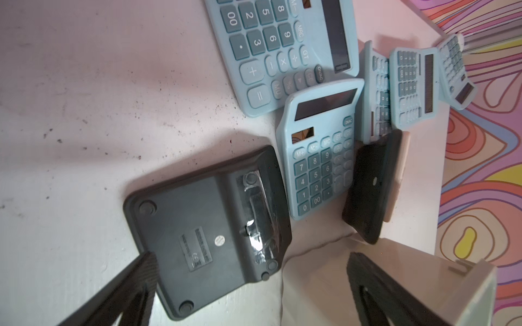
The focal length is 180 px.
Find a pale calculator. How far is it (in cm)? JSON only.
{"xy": [459, 90], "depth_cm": 42.7}
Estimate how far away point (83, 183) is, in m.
0.130
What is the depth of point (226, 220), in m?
0.162
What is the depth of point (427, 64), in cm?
32.9
